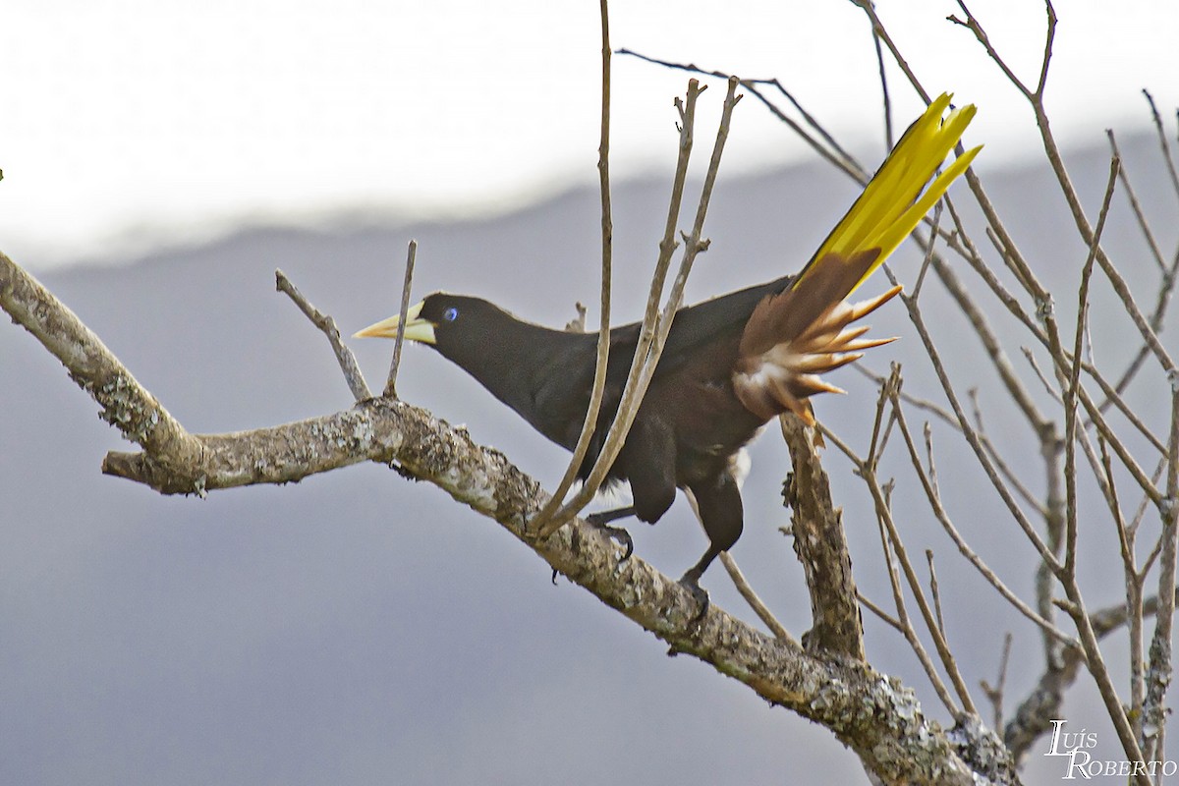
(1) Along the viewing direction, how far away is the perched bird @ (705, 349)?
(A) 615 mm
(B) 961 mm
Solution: B
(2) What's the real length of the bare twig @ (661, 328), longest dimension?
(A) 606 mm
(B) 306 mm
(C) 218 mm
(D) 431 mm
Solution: C
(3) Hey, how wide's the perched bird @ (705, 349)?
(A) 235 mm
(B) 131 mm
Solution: B
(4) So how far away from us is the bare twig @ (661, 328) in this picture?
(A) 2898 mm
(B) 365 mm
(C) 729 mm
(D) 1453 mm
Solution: C
